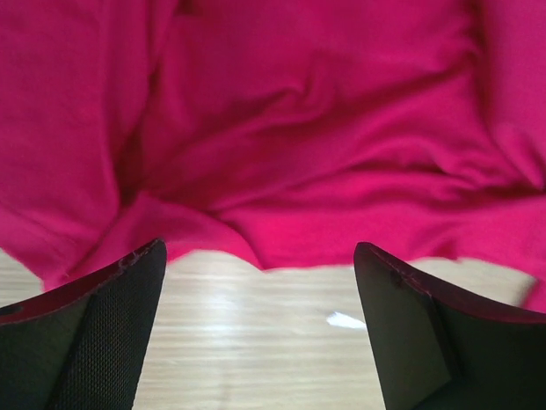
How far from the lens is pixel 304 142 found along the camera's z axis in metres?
0.180

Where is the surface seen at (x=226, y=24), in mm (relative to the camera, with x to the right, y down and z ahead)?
(-20, -77, 147)

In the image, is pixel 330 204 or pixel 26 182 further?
pixel 330 204

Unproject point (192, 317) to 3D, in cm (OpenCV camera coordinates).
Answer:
(-5.5, 7.7, 23.7)

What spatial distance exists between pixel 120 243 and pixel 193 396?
175 millimetres

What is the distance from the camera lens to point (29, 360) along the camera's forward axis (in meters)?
0.062

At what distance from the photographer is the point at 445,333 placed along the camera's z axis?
0.077m

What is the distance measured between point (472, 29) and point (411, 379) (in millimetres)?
159

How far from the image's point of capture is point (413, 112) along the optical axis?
18.0cm

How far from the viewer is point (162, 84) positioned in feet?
0.511

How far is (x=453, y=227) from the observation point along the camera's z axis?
223 millimetres

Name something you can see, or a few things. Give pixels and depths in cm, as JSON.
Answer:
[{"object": "small white scrap", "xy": [345, 320], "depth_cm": 26.2}]

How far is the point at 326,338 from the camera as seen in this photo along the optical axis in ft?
0.886

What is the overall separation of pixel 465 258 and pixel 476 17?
156 mm

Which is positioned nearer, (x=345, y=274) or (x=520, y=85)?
(x=520, y=85)

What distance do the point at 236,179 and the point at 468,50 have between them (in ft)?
0.431

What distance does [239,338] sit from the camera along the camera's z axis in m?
0.255

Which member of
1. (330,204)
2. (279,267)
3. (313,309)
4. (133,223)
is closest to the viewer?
(133,223)
